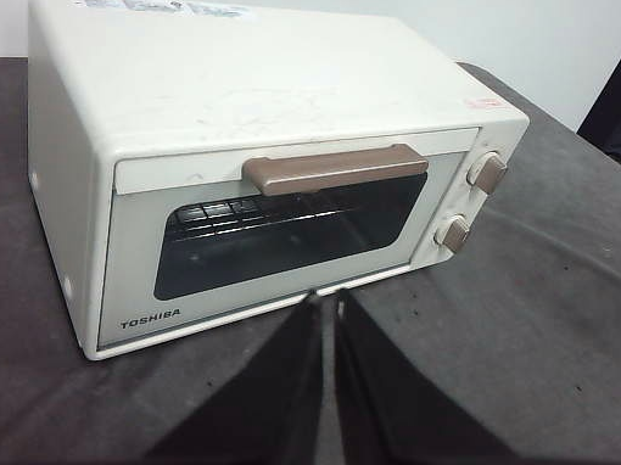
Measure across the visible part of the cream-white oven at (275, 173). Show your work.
True size ≈ 26.8 cm
Edge pixels: (273, 308), (279, 10)
Size in pixels = sqrt((279 - 273)^2 + (308 - 10)^2) = 298 px
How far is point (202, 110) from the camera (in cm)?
33.6
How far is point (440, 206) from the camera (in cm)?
50.2
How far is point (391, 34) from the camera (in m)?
0.559
